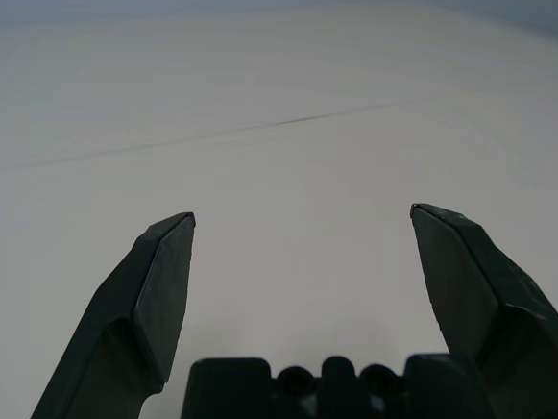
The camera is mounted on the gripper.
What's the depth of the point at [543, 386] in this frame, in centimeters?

Approximately 6.8 centimeters.

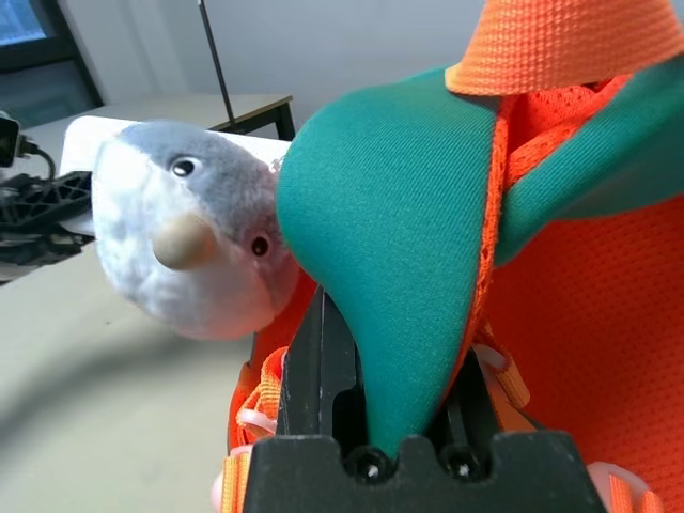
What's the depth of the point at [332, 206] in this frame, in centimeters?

Approximately 7.9 centimeters.

